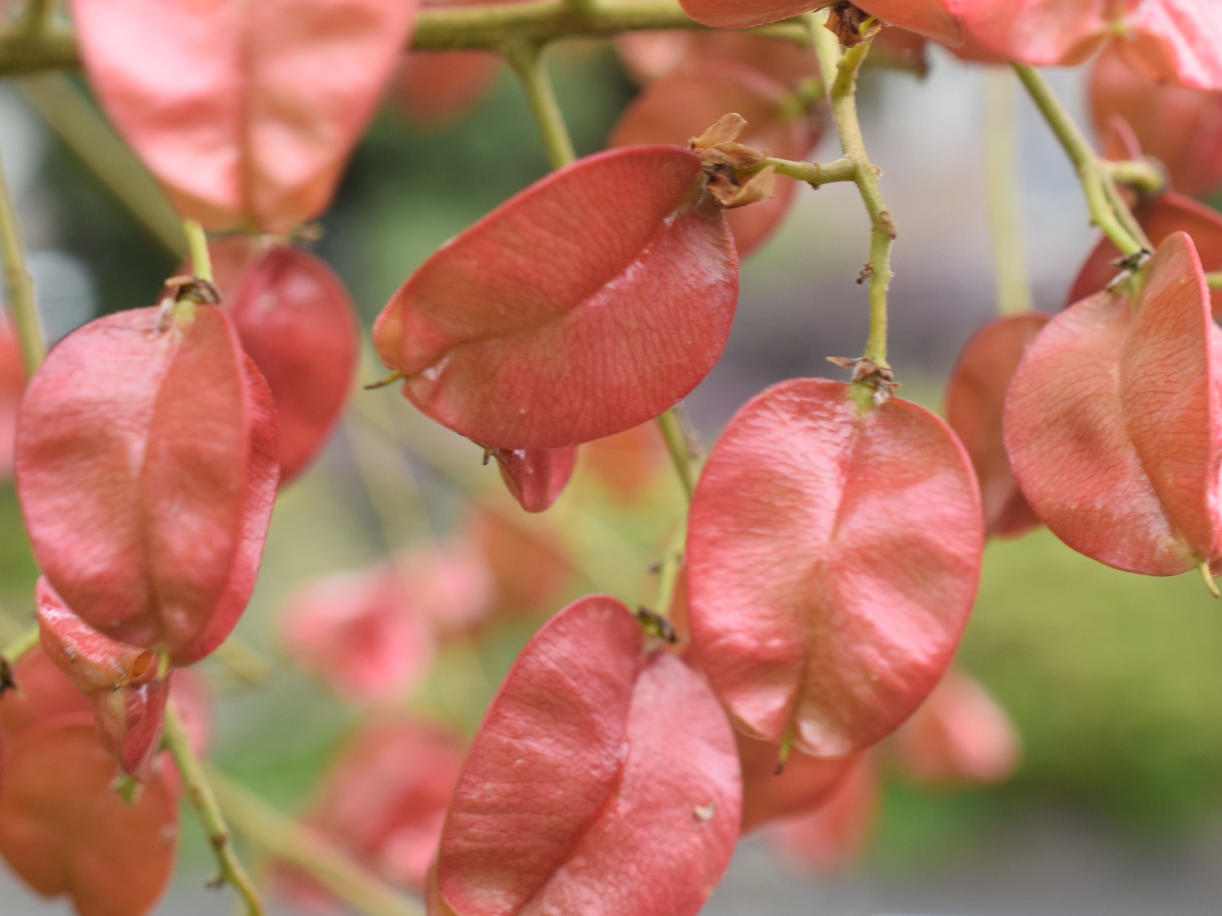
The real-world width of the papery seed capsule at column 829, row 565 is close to 3.1 cm.
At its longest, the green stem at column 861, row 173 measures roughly 3.8 cm.
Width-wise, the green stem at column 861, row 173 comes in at 0.3 cm.
